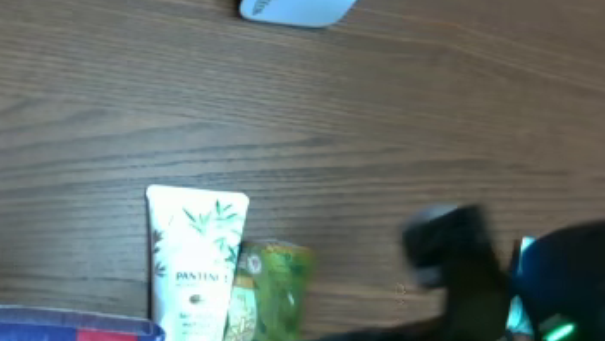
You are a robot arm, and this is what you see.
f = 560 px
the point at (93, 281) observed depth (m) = 0.382
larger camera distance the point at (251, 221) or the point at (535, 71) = point at (535, 71)
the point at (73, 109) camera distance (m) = 0.397
